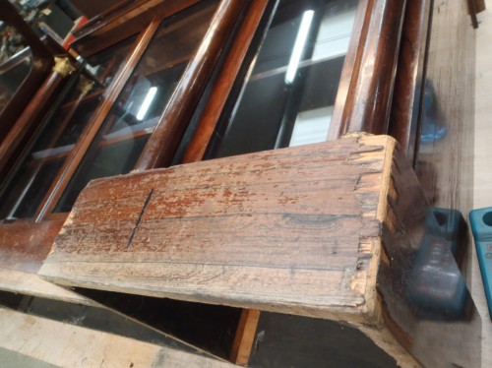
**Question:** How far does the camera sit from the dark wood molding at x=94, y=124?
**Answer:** ~82.4cm

